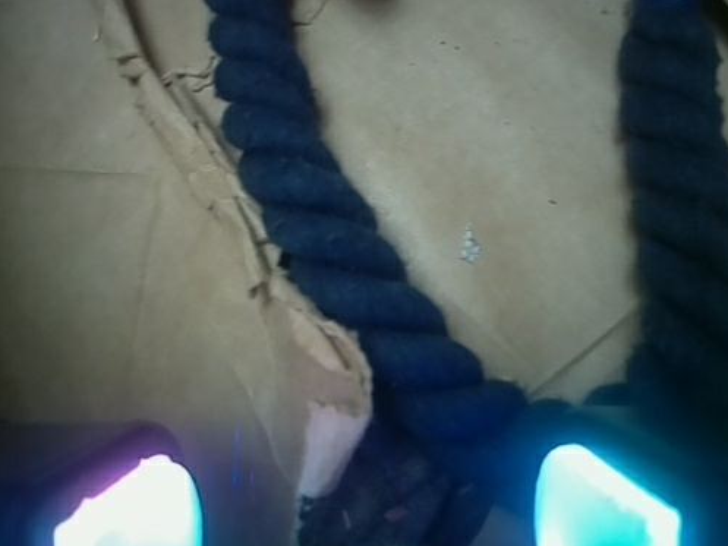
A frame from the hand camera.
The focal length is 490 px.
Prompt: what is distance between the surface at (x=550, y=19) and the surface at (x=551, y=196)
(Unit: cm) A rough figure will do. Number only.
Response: 4

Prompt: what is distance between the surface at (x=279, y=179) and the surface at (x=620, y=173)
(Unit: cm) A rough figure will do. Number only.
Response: 7

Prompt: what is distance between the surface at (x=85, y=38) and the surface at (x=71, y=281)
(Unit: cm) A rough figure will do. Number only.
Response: 5

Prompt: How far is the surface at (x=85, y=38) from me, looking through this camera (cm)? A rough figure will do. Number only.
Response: 10

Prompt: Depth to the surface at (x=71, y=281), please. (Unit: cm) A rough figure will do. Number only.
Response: 9

